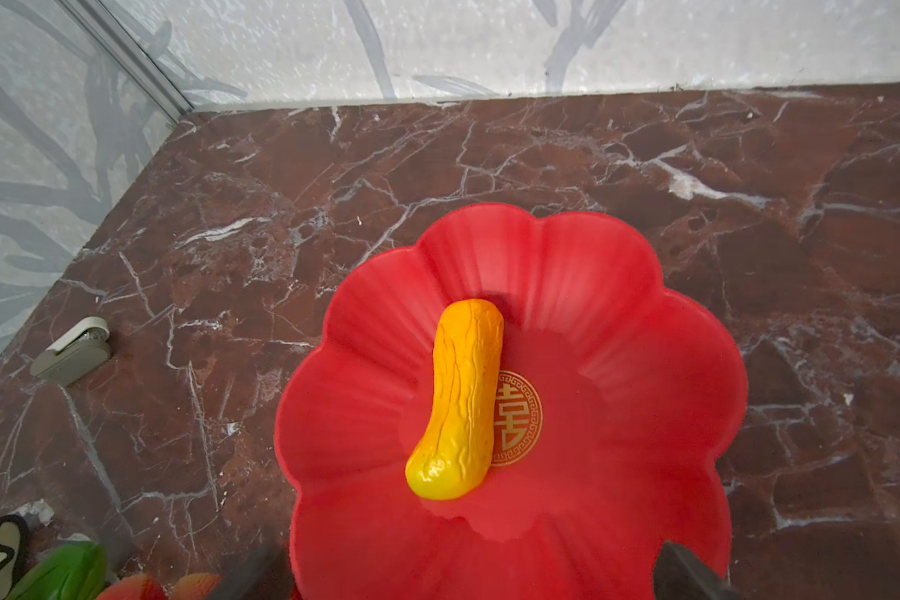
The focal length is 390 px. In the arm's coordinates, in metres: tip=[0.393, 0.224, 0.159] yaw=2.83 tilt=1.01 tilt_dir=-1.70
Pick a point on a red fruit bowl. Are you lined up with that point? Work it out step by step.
Red fruit bowl: pixel (506, 576)
Where the gripper would land, going straight down: (534, 567)
Offset right in the image ≈ -0.016 m
Offset up in the image ≈ -0.004 m
Image right, in the arm's axes = (cos(yaw), sin(yaw)) = (cos(2.83), sin(2.83)) = (-0.952, 0.307)
Image up, in the arm's axes = (-sin(yaw), cos(yaw)) = (-0.307, -0.952)
Move = offset right * image right + offset up * image up = -0.016 * (-0.952, 0.307) + (-0.004) * (-0.307, -0.952) = (0.016, -0.001) m
New position = tip + move = (0.393, 0.224) + (0.016, -0.001) = (0.409, 0.223) m
Distance to move = sqrt(0.016^2 + (-0.001)^2) = 0.016 m
Lined up (within 0.02 m)? 0.016 < 0.02, so yes
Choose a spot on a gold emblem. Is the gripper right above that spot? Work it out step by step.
Gold emblem: pixel (518, 419)
Where the gripper would land, going straight down: (534, 567)
Offset right in the image ≈ -0.005 m
Offset up in the image ≈ 0.078 m
Image right, in the arm's axes = (cos(yaw), sin(yaw)) = (cos(2.83), sin(2.83)) = (-0.952, 0.307)
Image up, in the arm's axes = (-sin(yaw), cos(yaw)) = (-0.307, -0.952)
Move = offset right * image right + offset up * image up = -0.005 * (-0.952, 0.307) + 0.078 * (-0.307, -0.952) = (-0.019, -0.076) m
New position = tip + move = (0.393, 0.224) + (-0.019, -0.076) = (0.374, 0.148) m
Distance to move = sqrt((-0.019)^2 + (-0.076)^2) = 0.078 m
Lined up (within 0.02 m)? 0.078 >= 0.02, so no
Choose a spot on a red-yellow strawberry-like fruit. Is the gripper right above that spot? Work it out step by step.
Red-yellow strawberry-like fruit: pixel (133, 599)
Where the gripper would land, going straight down: (534, 567)
Offset right in the image ≈ -0.197 m
Offset up in the image ≈ -0.012 m
Image right, in the arm's axes = (cos(yaw), sin(yaw)) = (cos(2.83), sin(2.83)) = (-0.952, 0.307)
Image up, in the arm's axes = (-sin(yaw), cos(yaw)) = (-0.307, -0.952)
Move = offset right * image right + offset up * image up = -0.197 * (-0.952, 0.307) + (-0.012) * (-0.307, -0.952) = (0.191, -0.049) m
New position = tip + move = (0.393, 0.224) + (0.191, -0.049) = (0.584, 0.175) m
Distance to move = sqrt(0.191^2 + (-0.049)^2) = 0.197 m
Lined up (within 0.02 m)? 0.197 >= 0.02, so no
